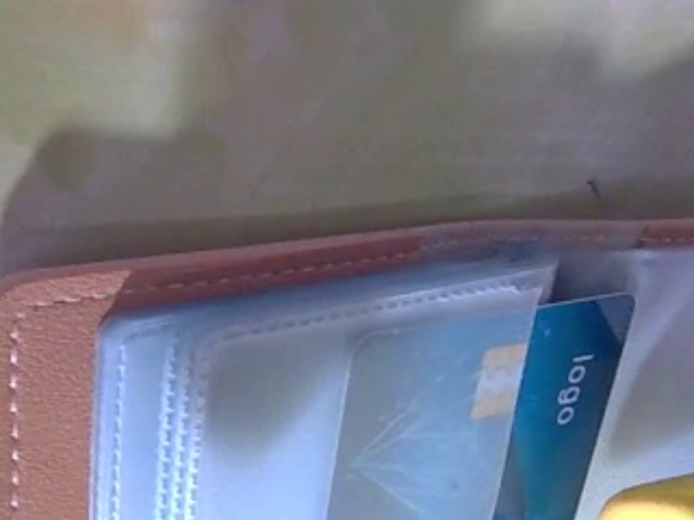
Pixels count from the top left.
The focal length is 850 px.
The spot at pixel (658, 209) and the teal card @ (571, 458) are 0.046 m apart.
Out of the teal card @ (571, 458) and the spot at pixel (27, 222), the one further from the camera is the teal card @ (571, 458).
The camera depth at the spot at pixel (658, 209) is 0.154 m.
